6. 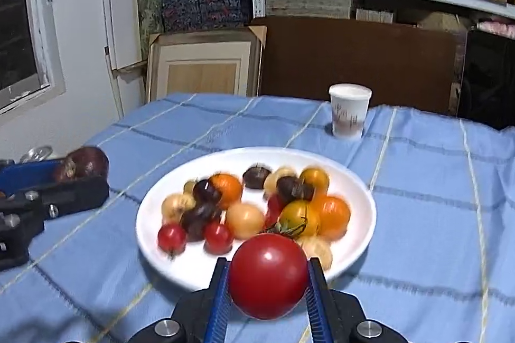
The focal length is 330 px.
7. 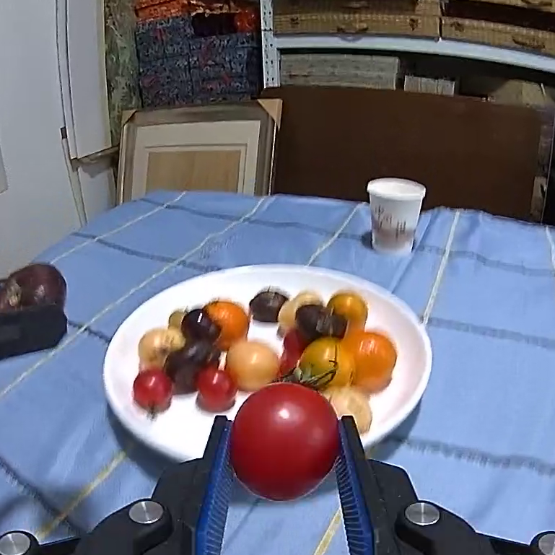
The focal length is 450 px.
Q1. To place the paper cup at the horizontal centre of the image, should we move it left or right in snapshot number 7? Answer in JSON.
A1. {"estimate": "left"}

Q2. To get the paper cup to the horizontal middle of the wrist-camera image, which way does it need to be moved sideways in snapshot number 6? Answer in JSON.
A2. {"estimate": "left"}

